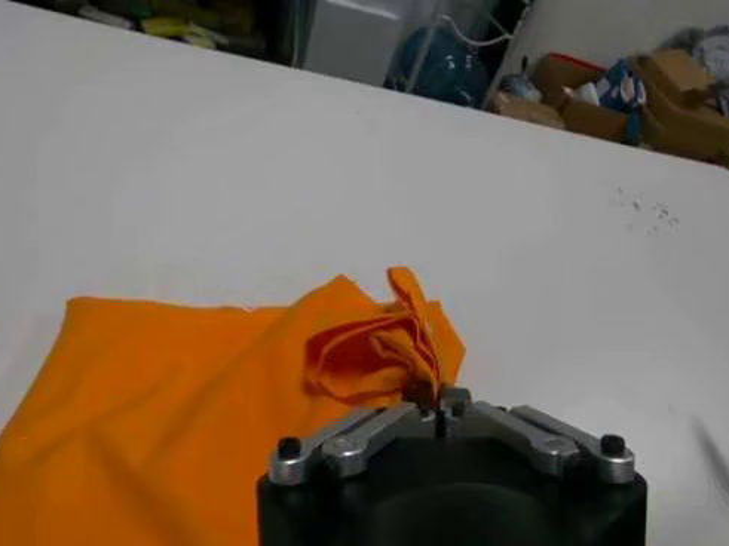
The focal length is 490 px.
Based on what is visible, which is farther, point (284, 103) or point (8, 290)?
point (284, 103)

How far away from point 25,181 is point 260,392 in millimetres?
248

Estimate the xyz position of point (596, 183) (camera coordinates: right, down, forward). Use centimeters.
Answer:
(32.3, -12.5, 65.0)

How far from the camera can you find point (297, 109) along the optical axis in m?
0.545

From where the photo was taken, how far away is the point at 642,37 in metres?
2.173

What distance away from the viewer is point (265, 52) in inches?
70.94

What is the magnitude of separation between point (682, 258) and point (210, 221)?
0.573 metres

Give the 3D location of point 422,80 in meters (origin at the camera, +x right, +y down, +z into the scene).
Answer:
(0.217, -0.709, 1.791)

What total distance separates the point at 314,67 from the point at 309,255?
142.3 cm

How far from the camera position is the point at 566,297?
0.486 m

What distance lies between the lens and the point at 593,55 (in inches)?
87.43

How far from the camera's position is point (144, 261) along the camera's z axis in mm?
376

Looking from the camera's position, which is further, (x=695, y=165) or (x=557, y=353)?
(x=695, y=165)

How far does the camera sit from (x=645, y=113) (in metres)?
2.062

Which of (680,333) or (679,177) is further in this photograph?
(679,177)

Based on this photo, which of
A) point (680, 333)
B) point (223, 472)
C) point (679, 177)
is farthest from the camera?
point (679, 177)

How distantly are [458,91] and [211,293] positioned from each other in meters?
1.609

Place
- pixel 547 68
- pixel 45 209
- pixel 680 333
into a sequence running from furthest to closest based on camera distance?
pixel 547 68
pixel 680 333
pixel 45 209

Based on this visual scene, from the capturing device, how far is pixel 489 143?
0.627 metres

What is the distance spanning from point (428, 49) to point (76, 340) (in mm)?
1720

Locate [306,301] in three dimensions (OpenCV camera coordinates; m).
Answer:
(-0.042, 0.022, 0.374)

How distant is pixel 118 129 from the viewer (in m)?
0.450

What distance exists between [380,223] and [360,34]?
1.351 meters
